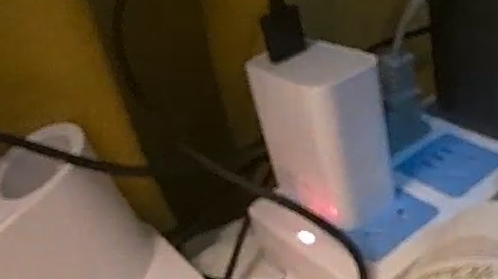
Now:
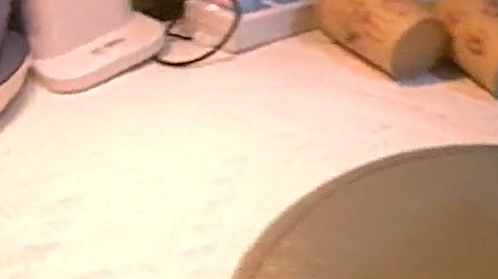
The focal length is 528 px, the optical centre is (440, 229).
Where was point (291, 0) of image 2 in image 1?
[472, 173]
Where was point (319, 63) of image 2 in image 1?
out of view
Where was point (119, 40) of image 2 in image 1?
out of view
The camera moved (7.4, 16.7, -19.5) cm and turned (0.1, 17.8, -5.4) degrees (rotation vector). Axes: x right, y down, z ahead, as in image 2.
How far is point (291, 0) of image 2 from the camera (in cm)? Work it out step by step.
Same point in image 1: (472, 173)
Lens distortion: too large to triangulate
Estimated depth ≈ 38.9 cm
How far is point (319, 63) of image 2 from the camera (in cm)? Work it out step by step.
Same point in image 1: out of view, so can't triangulate
Estimated depth ≈ 36.7 cm
